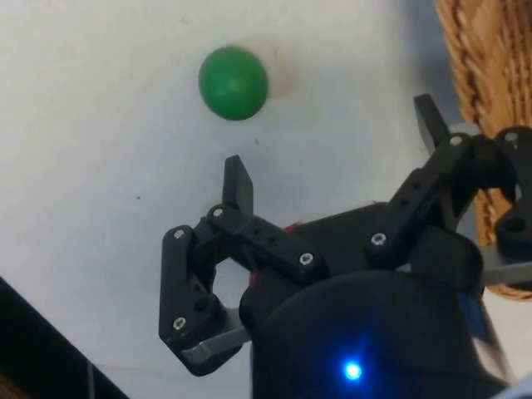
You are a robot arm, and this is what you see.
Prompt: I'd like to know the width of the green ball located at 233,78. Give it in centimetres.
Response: 4.1

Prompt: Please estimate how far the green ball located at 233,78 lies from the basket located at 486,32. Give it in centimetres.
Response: 13.6

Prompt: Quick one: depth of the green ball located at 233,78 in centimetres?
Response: 29.2

